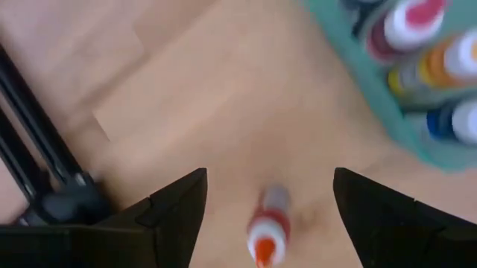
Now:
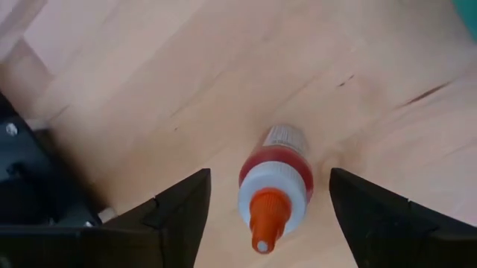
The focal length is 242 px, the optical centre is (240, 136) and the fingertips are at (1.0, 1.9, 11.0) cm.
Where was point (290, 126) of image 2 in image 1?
[278, 188]
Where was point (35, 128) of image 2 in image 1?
[95, 181]
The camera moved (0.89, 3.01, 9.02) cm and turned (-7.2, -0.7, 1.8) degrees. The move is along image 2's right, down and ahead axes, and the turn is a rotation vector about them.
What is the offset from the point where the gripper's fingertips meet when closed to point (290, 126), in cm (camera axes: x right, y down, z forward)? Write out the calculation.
In image 1: (278, 188)
Lens distortion: small
Corrected for the turn = (278, 188) rotated by (7.2, 0.7, -1.8) degrees = (281, 156)
Parallax in y = 156 − 126 = 30 px
Pixels from centre = 156 − 136 = 20 px
Depth = (focal length × move down − pixels from centre × move ahead) / parallax = (242 × 3.01 − 20 × 9.02) / 30 = (728.42 − 180.4) / 30 = 548.02 / 30 = 18.3 cm
Right of the camera = (x − centre x) × depth / focal length = (290 − 240) × 18.3 / 242 = 3.8 cm
Down from the camera = (y − centre y) × depth / focal length = (126 − 136) × 18.3 / 242 = -0.8 cm
Offset = (right, down, depth) − fingertips = (3.8, -0.8, 18.3) − (1.0, 1.9, 11.0) = (2.8, -2.7, 7.3) cm
Between the fingers? no
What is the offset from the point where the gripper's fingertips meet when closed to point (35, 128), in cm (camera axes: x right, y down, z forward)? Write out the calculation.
In image 1: (95, 181)
Lens distortion: small
Corrected for the turn = (95, 181) rotated by (7.2, 0.7, -1.8) degrees = (102, 154)
Parallax in x = 102 − 35 = 67 px
Pixels from centre = 102 − 240 = -138 px
Depth = (focal length × move right − pixels from centre × move ahead) / parallax = (242 × 0.89 − (-138) × 9.02) / 67 = (215.38 − (-1244.76)) / 67 = 1460.14 / 67 = 21.8 cm
Right of the camera ≈ -18.8 cm
Down from the camera ≈ -0.8 cm
Offset = (right, down, depth) − fingertips = (-18.8, -0.8, 21.8) − (1.0, 1.9, 11.0) = (-19.8, -2.7, 10.8) cm
Between the fingers? no
